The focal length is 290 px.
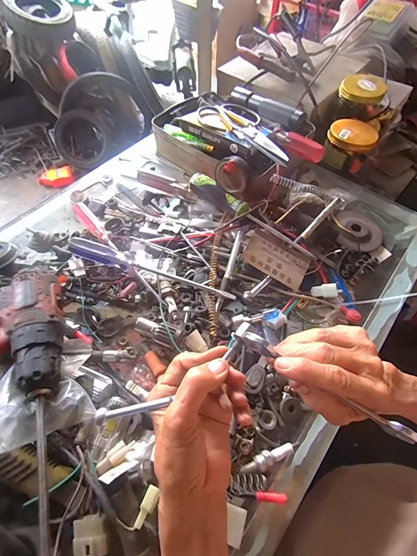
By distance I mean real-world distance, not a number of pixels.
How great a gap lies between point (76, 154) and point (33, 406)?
7.082 ft

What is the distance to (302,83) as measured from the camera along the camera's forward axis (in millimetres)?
537

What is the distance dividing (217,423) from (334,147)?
510 millimetres

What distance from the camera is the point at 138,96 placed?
83.21 inches

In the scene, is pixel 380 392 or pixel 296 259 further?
pixel 296 259

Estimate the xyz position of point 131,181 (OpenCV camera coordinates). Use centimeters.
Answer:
(-13.4, -16.9, 50.3)

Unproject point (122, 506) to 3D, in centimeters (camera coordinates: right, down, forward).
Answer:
(-7.5, 19.9, 25.1)

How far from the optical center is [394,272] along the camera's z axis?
0.432m

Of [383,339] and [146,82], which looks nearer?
[383,339]

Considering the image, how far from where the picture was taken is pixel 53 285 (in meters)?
0.340

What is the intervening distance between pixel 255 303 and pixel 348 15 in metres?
0.900

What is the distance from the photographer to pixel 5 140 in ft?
6.906

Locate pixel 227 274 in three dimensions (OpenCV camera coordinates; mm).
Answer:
(26, -5, 388)

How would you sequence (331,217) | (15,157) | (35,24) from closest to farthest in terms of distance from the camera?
(331,217) → (35,24) → (15,157)

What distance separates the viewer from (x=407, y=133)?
79.0 cm

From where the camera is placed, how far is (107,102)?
2129 mm

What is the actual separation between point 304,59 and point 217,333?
590 millimetres

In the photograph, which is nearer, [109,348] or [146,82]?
[109,348]

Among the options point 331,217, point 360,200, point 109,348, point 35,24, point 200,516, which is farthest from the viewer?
point 35,24

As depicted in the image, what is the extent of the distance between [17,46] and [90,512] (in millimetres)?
2575

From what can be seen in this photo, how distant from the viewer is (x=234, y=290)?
0.390 meters

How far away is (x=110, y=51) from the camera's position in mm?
1912

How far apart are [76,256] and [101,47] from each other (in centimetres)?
219.8
